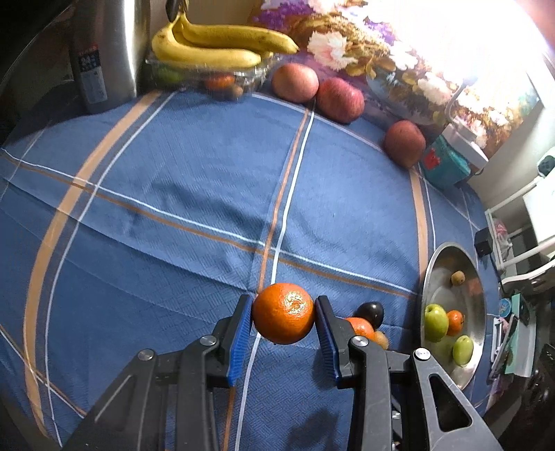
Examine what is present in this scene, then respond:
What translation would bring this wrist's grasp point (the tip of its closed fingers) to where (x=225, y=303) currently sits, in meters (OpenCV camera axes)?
(-0.044, 0.013, 0.030)

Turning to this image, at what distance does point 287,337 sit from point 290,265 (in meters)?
0.086

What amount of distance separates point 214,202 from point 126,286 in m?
0.108

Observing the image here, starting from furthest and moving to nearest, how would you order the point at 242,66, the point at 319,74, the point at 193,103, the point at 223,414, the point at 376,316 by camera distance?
the point at 319,74 > the point at 193,103 > the point at 242,66 > the point at 376,316 > the point at 223,414

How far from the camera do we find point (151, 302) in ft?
0.466

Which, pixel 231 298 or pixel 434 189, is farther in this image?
pixel 434 189

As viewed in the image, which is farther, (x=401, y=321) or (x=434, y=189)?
(x=434, y=189)

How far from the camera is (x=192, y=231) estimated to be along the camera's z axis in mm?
172

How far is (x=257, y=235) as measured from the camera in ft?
0.617

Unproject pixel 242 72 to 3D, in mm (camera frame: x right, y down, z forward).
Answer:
(-48, -213, 198)

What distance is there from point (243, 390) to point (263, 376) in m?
0.021

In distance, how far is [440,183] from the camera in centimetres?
32.4

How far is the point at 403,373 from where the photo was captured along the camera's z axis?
2.39 inches

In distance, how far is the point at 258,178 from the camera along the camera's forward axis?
0.210 meters

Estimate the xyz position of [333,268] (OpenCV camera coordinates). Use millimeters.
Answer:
(51, 24, 200)

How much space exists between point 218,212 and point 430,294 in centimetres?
28.7

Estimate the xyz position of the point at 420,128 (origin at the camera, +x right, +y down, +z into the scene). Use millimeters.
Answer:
(280, -232, 312)

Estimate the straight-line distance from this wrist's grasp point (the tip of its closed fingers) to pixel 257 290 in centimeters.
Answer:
4.6

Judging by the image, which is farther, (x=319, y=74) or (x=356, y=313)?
(x=319, y=74)

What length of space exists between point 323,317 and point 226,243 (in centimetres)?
11.2

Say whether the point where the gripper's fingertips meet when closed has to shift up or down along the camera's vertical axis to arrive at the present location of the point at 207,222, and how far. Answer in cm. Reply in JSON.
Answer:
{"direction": "up", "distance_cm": 5.3}

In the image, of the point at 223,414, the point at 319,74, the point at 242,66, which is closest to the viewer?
the point at 223,414

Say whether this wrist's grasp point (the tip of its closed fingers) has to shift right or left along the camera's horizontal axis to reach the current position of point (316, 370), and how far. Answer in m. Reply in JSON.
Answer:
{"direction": "right", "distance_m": 0.032}

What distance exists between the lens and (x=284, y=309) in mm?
108

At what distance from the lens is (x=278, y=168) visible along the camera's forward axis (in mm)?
222

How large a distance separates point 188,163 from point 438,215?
391 millimetres

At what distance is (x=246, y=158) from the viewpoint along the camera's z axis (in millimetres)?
215
